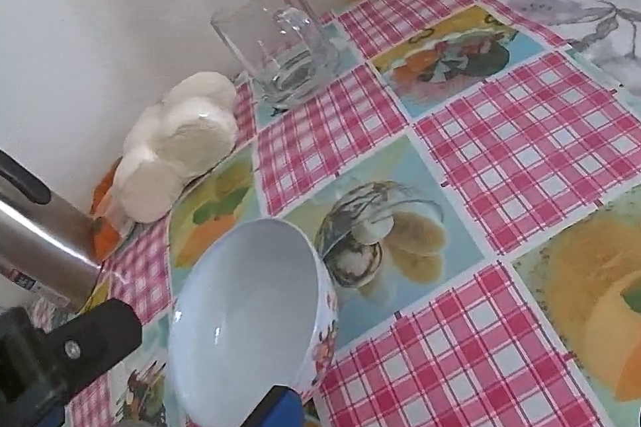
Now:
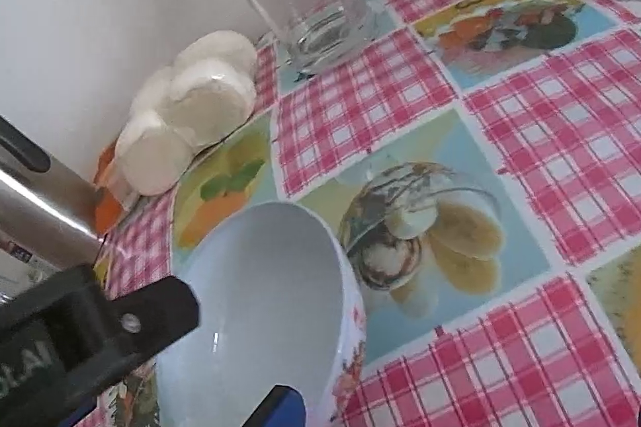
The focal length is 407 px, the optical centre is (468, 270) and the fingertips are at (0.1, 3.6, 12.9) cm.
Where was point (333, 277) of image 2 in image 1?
[312, 278]
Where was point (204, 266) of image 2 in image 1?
[202, 280]
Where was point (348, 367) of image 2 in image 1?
[323, 339]
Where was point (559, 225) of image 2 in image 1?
[490, 224]
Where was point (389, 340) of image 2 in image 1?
[358, 326]
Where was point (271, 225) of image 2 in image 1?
[258, 241]
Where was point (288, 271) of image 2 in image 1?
[274, 274]
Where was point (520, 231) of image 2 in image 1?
[460, 230]
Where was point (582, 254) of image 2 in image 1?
[509, 245]
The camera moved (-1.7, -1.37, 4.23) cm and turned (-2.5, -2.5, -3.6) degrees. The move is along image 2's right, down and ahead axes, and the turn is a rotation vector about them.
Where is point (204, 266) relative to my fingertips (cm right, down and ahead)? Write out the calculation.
Same point in image 1: (202, 280)
Lens distortion: too large to triangulate
Depth ≈ 16.9 cm
Right of the camera ≈ -12.9 cm
Down from the camera ≈ -0.2 cm
Offset = (right, down, depth) − fingertips = (-12.9, -0.2, 16.9) − (0.1, 3.6, 12.9) = (-13.0, -3.8, 4.0) cm
Is that point where the fingertips would close? no
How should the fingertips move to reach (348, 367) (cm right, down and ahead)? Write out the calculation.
Same point in image 1: (323, 339)
Lens distortion: small
With the camera's turn undone = (323, 339) rotated by (2.5, 2.5, 3.6) degrees = (340, 312)
Shift in y = 312 − 367 = -55 px
Pixels from centre = 312 − 270 = 42 px
Depth = (focal length × move down − pixels from centre × move ahead) / shift = (407 × (-1.37) − 42 × 4.23) / (-55) = (-557.59 − 177.66) / (-55) = -735.25 / (-55) = 13.4 cm
Right of the camera ≈ -4.2 cm
Down from the camera ≈ 3.4 cm
Offset = (right, down, depth) − fingertips = (-4.2, 3.4, 13.4) − (0.1, 3.6, 12.9) = (-4.3, -0.2, 0.5) cm
Is that point where the fingertips would close? maybe
